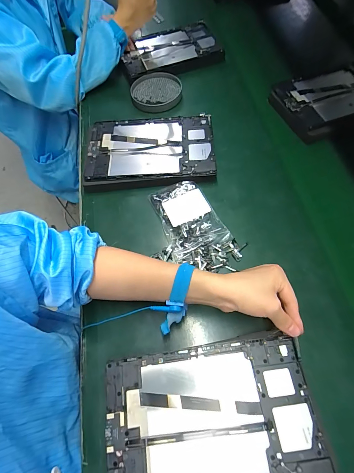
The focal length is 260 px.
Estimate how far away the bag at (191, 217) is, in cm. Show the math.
Opposite edges: (156, 192), (192, 263)
True span ≈ 13.6 cm
Span in the image = √((192 − 156)² + (263 − 192)²) = 80 px
Distance from the camera = focal length × true span ÷ span in the image = 260 × 13.6 ÷ 80 = 44.2 cm
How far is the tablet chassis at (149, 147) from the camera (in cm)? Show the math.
Opposite edges: (84, 158), (213, 146)
True span ≈ 25.4 cm
Span in the image = √((213 − 84)² + (158 − 146)²) = 130 px
Distance from the camera = focal length × true span ÷ span in the image = 260 × 25.4 ÷ 130 = 50.8 cm
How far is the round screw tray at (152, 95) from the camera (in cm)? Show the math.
Opposite edges: (130, 92), (182, 92)
True span ≈ 11.8 cm
Span in the image = 182 − 130 = 52 px
Distance from the camera = focal length × true span ÷ span in the image = 260 × 11.8 ÷ 52 = 59.0 cm
